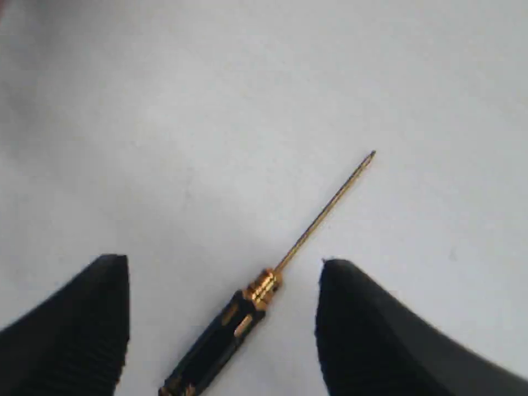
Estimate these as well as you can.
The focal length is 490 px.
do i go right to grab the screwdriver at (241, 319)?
Yes

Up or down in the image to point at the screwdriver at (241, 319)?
The gripper should go down.

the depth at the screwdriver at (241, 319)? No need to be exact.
Somewhere near 25cm.

